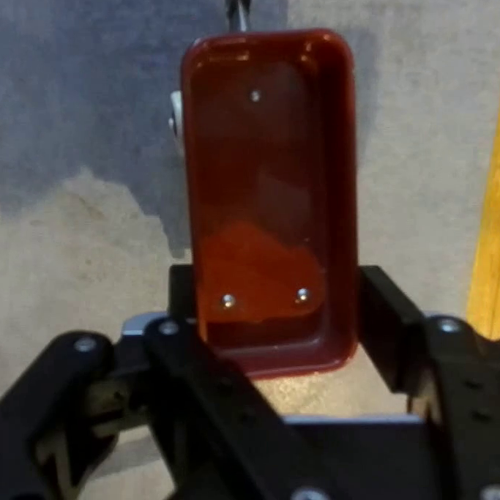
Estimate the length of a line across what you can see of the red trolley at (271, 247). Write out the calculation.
Real size ~ 10.2 cm
Endpoints: (266, 32), (275, 377)
Size in pixels = sqrt((275 - 266)**2 + (377 - 32)**2) = 345 px
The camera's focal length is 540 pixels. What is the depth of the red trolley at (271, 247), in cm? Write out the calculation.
Distance from the camera = focal length * real size / size in pixels = 540 * 10.2 / 345 = 16.0 cm
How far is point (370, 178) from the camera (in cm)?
20.9
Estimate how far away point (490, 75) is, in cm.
20.0
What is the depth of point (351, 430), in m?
0.094
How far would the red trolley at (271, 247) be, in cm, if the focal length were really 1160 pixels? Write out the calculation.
Distance from the camera = focal length * real size / size in pixels = 1160 * 10.2 / 345 = 34.3 cm
